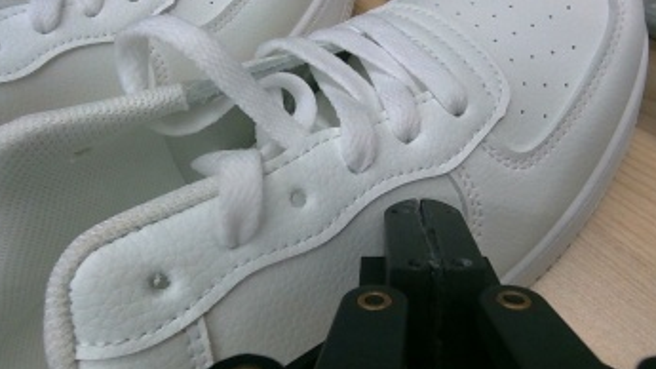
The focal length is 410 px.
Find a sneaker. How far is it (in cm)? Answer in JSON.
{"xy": [468, 107], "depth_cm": 11.8}
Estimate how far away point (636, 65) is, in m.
0.135
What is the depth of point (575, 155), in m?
0.132
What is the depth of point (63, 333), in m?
0.078
